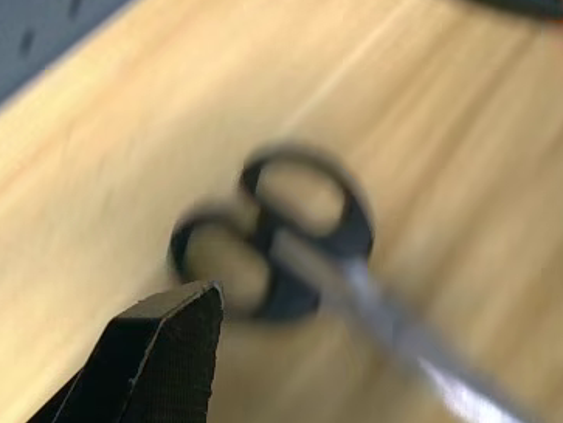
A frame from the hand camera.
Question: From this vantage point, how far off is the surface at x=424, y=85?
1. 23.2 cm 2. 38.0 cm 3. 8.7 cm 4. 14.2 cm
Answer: 1

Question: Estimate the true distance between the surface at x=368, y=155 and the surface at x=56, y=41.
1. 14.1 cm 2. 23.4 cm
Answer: 1

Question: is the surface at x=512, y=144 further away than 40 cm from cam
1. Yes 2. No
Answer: 2

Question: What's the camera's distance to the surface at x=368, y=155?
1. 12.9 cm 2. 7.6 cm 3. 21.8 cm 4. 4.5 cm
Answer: 3

